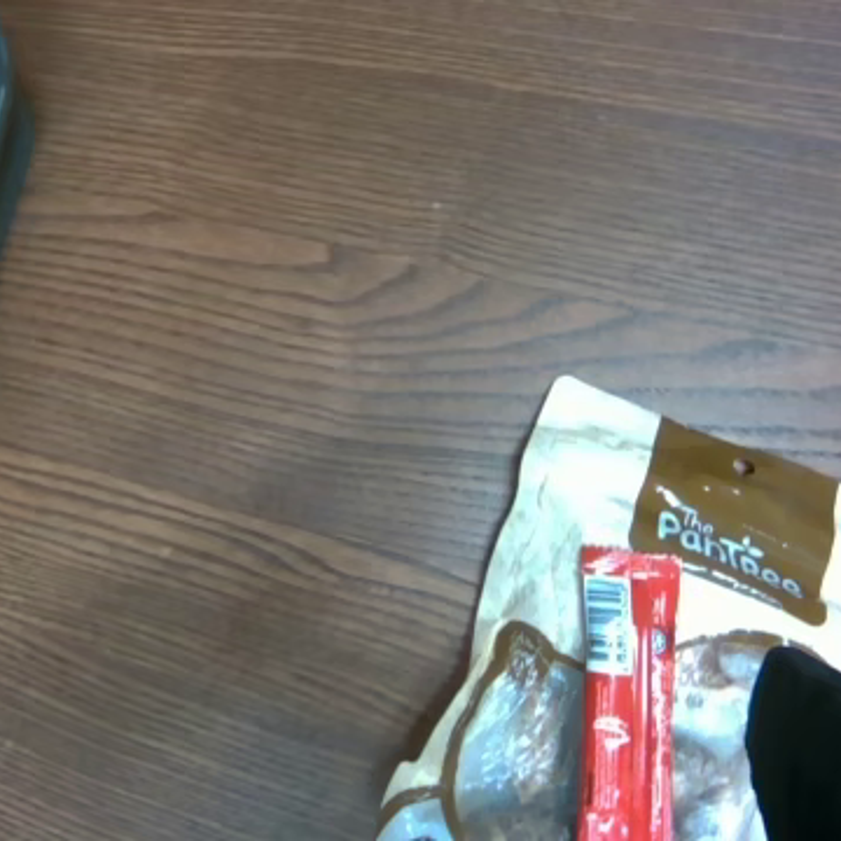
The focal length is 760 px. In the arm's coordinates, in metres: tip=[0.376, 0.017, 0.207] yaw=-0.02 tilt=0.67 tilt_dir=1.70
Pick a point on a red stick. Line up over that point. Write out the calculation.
Red stick: at (631, 582)
Spot straight below the gripper: (399, 618)
Offset right in the picture ≈ 0.082 m
Offset up in the picture ≈ 0.014 m
Picture right, in the arm's axes = (cos(yaw), sin(yaw)) = (cos(-0.02), sin(-0.02)) = (1.000, -0.020)
Picture up, in the arm's axes = (-sin(yaw), cos(yaw)) = (0.020, 1.000)
Move = offset right × picture right + offset up × picture up = 0.082 × (1.000, -0.020) + 0.014 × (0.020, 1.000) = (0.082, 0.012) m
New position = tip + move = (0.376, 0.017) + (0.082, 0.012) = (0.458, 0.029) m
Length of the move = √(0.082² + 0.012²) = 0.083 m
Lined up before moving (within 0.02 m)? 0.083 ≥ 0.02, so no
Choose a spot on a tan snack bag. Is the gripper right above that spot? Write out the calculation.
Tan snack bag: at (814, 568)
Spot straight below the gripper: (399, 618)
Offset right in the picture ≈ 0.151 m
Offset up in the picture ≈ 0.019 m
Picture right, in the arm's axes = (cos(yaw), sin(yaw)) = (cos(-0.02), sin(-0.02)) = (1.000, -0.020)
Picture up, in the arm's axes = (-sin(yaw), cos(yaw)) = (0.020, 1.000)
Move = offset right × picture right + offset up × picture up = 0.151 × (1.000, -0.020) + 0.019 × (0.020, 1.000) = (0.151, 0.016) m
New position = tip + move = (0.376, 0.017) + (0.151, 0.016) = (0.527, 0.033) m
Length of the move = √(0.151² + 0.016²) = 0.152 m
Lined up (within 0.02 m)? 0.152 ≥ 0.02, so no
